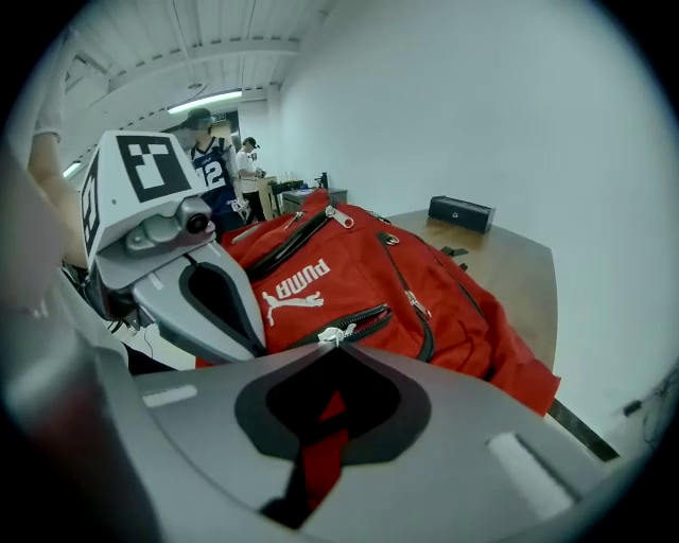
Operator: Locate a black zip with one point.
Robot: x=365, y=322
